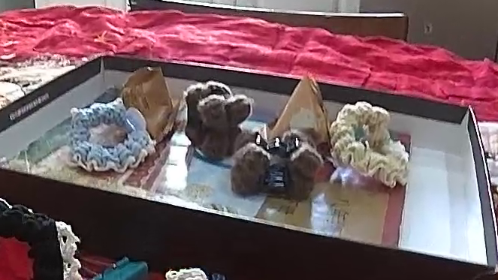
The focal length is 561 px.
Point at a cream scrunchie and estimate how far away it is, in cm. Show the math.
Pixel: (369, 141)
Edge pixels: (330, 125), (409, 158)
Apparent size = √((409 − 330)² + (158 − 125)²) = 86 px
Actual size ≈ 5.7 cm
Depth = focal length × actual size ÷ apparent size = 561 × 5.7 ÷ 86 = 37.2 cm
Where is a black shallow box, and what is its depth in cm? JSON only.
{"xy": [346, 279], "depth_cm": 24.2}
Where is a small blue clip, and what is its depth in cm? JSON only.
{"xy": [121, 279], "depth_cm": 27.0}
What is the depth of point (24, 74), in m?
0.566
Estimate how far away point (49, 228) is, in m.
0.220
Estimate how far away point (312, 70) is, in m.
0.566
